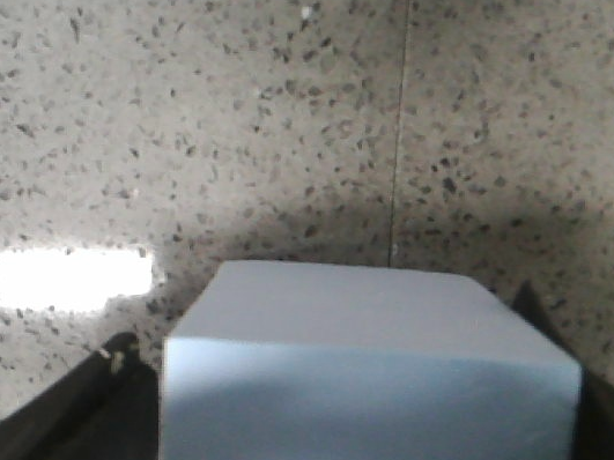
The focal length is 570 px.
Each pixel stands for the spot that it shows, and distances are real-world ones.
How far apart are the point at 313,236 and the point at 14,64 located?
80 millimetres

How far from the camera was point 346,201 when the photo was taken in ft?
0.447

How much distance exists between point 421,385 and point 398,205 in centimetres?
6.2

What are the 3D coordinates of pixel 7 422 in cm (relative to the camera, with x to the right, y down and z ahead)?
(-3.9, 2.5, 7.5)

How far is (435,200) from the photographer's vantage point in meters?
0.137

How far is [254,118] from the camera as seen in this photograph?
0.438 feet

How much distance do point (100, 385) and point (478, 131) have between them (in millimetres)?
98

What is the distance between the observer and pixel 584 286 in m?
0.140

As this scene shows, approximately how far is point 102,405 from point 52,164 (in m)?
0.070

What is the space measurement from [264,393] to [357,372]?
0.014 m

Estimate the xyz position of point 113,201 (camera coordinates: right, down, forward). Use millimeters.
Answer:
(-46, -7, 135)

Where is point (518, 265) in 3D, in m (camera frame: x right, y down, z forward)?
(0.051, 0.009, 0.139)

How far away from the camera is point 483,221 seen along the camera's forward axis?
138 millimetres

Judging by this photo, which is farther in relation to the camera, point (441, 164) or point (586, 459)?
point (441, 164)

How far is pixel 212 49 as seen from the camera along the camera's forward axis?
0.131m

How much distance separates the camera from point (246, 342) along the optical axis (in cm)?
8.1

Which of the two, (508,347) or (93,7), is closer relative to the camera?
(508,347)

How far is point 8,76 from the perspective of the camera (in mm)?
131

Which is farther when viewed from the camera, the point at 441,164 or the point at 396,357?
the point at 441,164

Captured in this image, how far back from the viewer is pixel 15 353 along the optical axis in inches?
5.49
